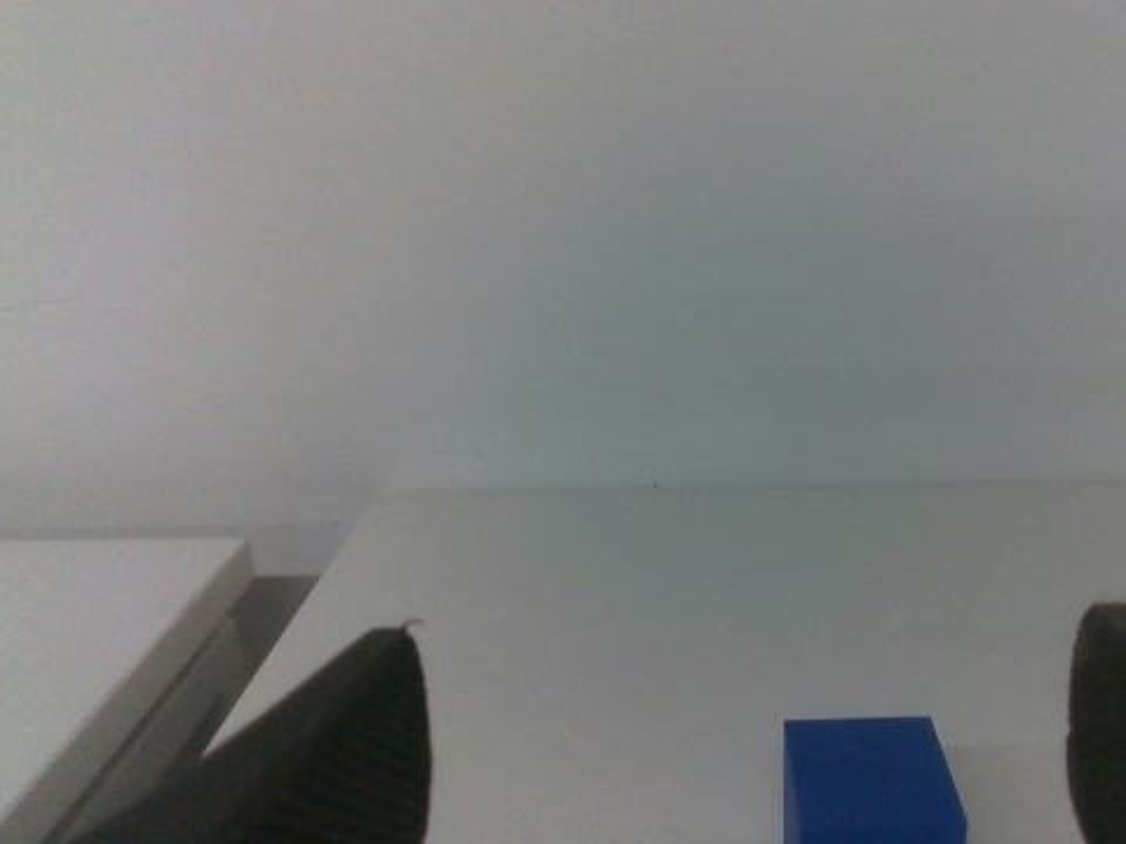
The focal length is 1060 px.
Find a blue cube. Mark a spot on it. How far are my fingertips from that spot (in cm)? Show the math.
Where the fingertips would meet: at (748, 699), depth ≈ 11.9 cm
Blue cube: at (873, 781), depth ≈ 33.5 cm
Ahead = object depth - fingertip depth = 33.5 - 11.9 = 21.6 cm
Right of the fingertips ≈ 4.7 cm
Down from the fingertips ≈ 8.2 cm
Total distance = √(ahead² + right² + down²) = √(21.6² + 4.7² + 8.2²) = 23.6 cm
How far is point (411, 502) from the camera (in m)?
0.647
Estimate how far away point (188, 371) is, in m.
0.630
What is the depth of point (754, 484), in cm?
65.5
